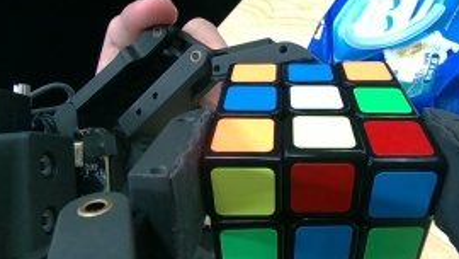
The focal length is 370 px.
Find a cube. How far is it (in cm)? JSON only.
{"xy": [318, 189], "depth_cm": 8.1}
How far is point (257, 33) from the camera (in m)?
0.462
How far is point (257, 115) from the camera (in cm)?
9.1
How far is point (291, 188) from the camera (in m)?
0.080
